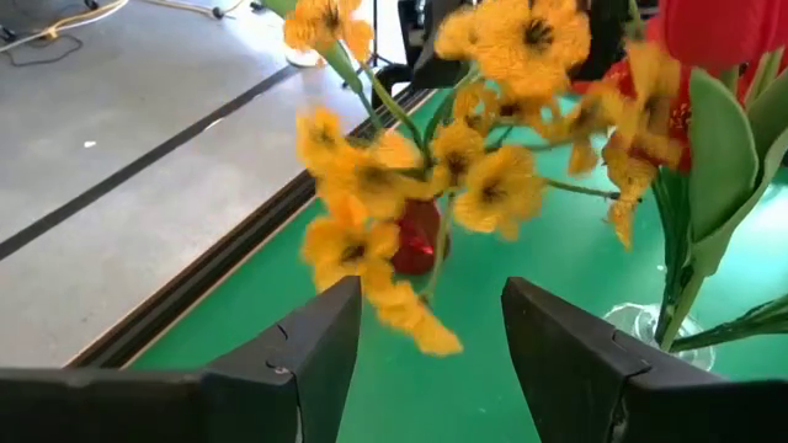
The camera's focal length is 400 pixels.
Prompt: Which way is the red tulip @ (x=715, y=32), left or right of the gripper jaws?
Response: right

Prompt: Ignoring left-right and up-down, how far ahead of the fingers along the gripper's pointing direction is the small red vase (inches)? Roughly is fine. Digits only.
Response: 8

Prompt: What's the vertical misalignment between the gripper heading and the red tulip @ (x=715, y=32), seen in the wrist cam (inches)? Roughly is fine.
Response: up 3

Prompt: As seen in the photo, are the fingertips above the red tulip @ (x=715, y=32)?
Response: no

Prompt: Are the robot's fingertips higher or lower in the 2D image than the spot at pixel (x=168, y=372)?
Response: higher

